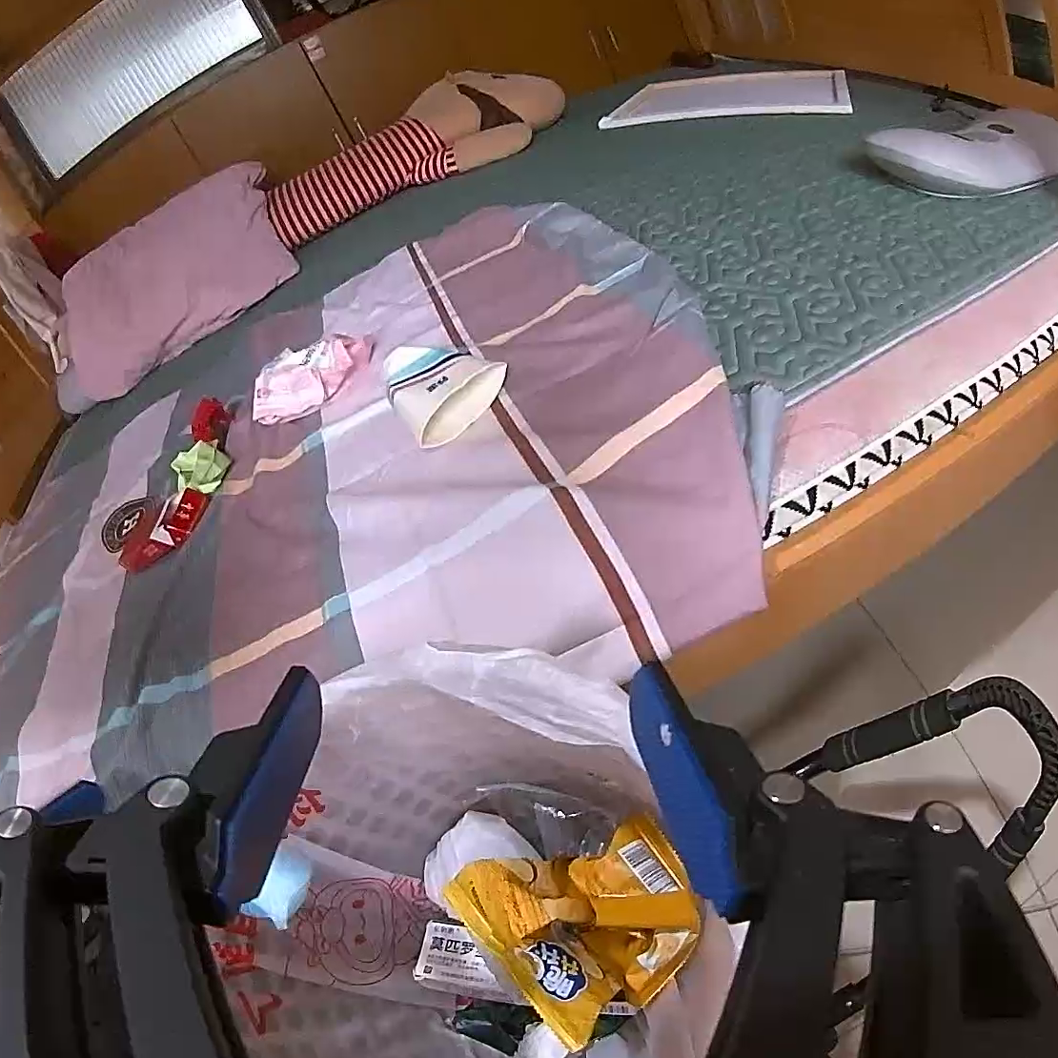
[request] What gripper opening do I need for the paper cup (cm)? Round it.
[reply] Something like 8 cm.
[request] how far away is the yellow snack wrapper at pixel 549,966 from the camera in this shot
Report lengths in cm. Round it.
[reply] Estimated at 22 cm.
